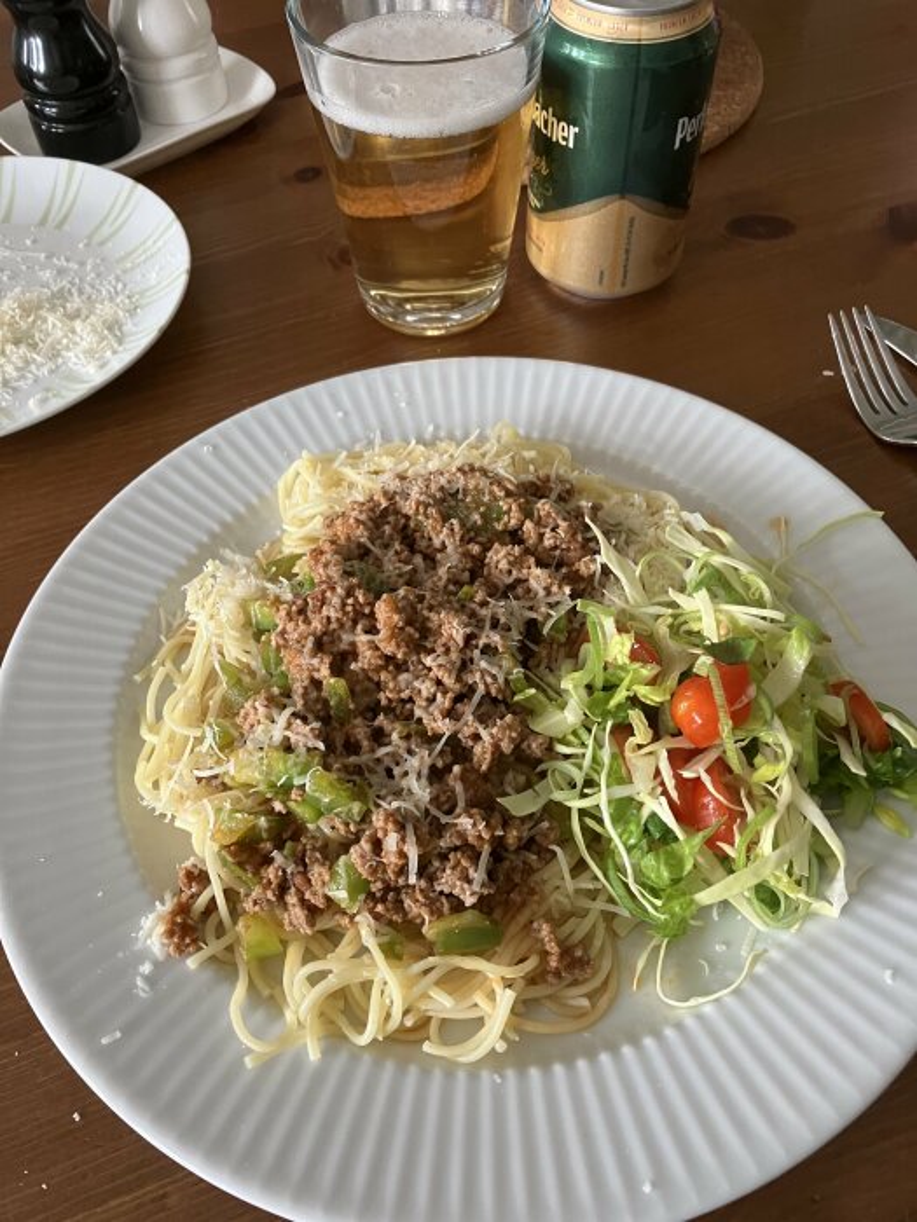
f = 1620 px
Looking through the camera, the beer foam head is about 52.4 cm away.
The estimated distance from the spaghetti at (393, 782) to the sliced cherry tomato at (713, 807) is 8.8 cm.
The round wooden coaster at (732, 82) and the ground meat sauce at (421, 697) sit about 38.6 cm from each other.
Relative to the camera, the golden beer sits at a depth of 54.3 cm.
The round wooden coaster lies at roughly 71.2 cm from the camera.
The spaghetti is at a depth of 44.5 cm.
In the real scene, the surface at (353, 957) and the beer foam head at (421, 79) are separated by 27.9 cm, point to point.
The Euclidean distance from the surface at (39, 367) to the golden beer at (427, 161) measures 16.0 cm.
